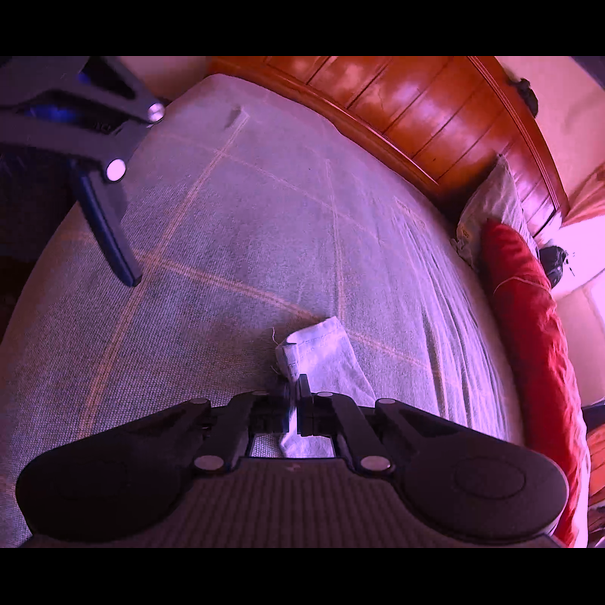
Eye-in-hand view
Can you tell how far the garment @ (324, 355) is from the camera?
roughly 19.7cm
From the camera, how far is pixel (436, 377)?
roughly 28.1cm
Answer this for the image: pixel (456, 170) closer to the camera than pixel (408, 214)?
no
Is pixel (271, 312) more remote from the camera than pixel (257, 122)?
no
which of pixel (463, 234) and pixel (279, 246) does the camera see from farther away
pixel (463, 234)
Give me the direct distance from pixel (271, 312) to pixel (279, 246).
roughly 6.7cm
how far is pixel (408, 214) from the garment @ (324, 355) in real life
roughly 47.0cm
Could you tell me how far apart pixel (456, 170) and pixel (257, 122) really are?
roughly 70.0cm
